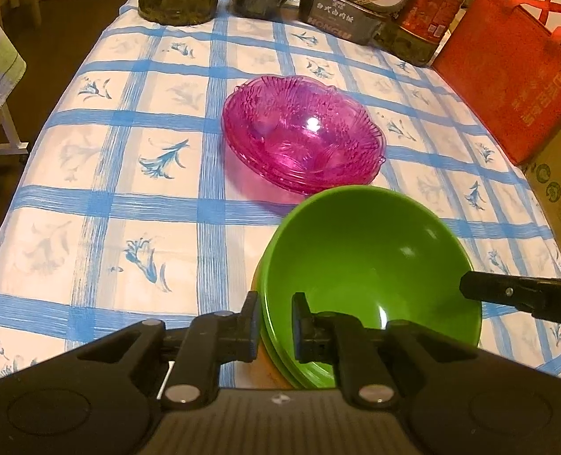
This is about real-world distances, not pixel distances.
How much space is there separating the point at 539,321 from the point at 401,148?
340 millimetres

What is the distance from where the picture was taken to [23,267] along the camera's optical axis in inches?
8.88

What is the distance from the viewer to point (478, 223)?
1.381 ft

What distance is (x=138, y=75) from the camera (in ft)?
1.268

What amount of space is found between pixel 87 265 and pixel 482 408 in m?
0.288

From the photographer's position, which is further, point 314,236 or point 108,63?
point 108,63

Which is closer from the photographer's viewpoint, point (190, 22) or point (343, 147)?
point (343, 147)

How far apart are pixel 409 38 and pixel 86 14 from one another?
5.269 ft

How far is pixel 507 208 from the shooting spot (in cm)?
46.6

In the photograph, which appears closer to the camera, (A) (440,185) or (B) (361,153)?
(B) (361,153)

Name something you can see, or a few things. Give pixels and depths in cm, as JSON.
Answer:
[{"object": "red bag", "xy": [515, 71], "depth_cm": 49.3}, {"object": "blue-checked tablecloth", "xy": [111, 203], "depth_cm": 28.6}]

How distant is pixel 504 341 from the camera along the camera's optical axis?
12.78 inches

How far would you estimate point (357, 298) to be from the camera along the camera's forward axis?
0.229 meters

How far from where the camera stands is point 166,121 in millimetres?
357

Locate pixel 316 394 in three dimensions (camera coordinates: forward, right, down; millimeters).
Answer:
(62, 7, 35)

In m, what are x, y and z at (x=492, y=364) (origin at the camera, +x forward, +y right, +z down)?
(0.063, 0.051, 0.034)

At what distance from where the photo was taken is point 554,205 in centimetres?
49.0

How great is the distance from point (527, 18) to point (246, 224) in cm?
67.5
